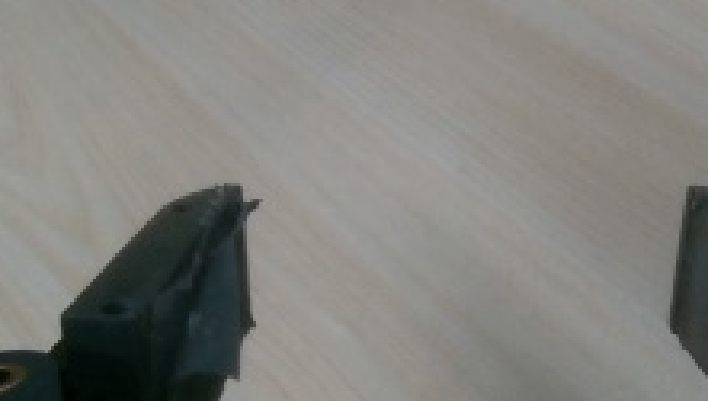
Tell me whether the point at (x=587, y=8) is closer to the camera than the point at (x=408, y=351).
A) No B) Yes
A) No

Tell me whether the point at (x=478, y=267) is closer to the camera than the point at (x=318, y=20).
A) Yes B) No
A) Yes

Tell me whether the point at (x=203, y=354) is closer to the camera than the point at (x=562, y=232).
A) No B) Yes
B) Yes

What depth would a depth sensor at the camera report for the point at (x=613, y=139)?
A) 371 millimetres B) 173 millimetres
B) 173 millimetres

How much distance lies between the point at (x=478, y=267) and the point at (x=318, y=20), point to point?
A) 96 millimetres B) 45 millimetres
A) 96 millimetres

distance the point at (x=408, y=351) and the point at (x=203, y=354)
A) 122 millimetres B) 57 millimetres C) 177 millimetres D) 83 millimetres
D) 83 millimetres

